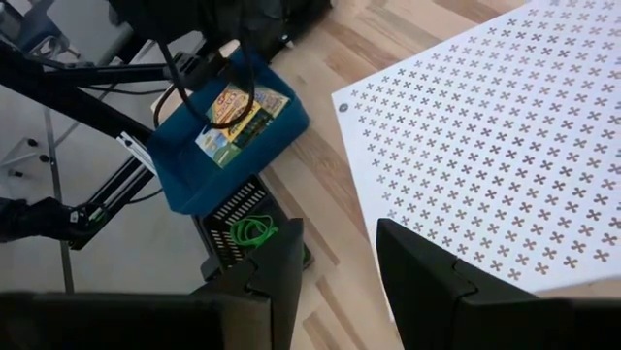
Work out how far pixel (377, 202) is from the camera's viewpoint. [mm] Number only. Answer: 265
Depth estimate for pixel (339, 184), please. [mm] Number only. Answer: 443
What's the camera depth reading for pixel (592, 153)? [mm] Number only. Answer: 210
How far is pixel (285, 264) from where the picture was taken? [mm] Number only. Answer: 74
